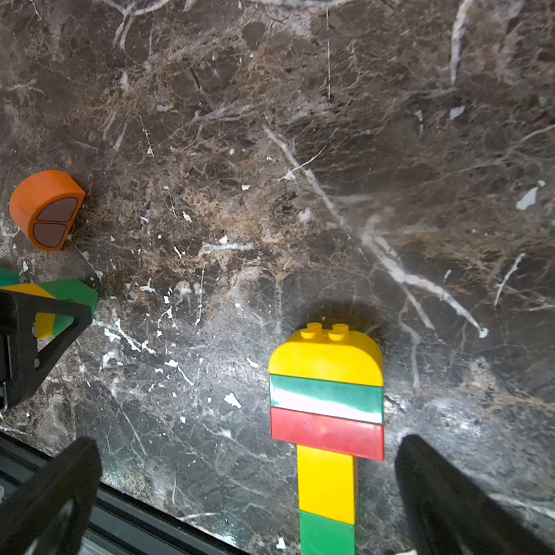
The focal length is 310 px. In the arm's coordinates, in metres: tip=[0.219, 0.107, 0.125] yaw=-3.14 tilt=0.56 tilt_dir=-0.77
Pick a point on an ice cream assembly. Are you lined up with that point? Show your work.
Ice cream assembly: at (327, 408)
Spot straight below the gripper: (314, 361)
Error right in the picture ≈ 0.008 m
Error up in the picture ≈ -0.025 m
Picture right, in the arm's axes = (cos(yaw), sin(yaw)) = (cos(-3.14), sin(-3.14)) = (-1.000, -0.002)
Picture up, in the arm's axes = (-sin(yaw), cos(yaw)) = (0.002, -1.000)
Move = error right × picture right + error up × picture up = 0.008 × (-1.000, -0.002) + (-0.025) × (0.002, -1.000) = (-0.008, 0.025) m
Goal = tip + move = (0.219, 0.107) + (-0.008, 0.025) = (0.211, 0.132) m
Distance to move = √((-0.008)² + 0.025²) = 0.026 m
Lined up (within 0.02 m)? 0.026 ≥ 0.02, so no
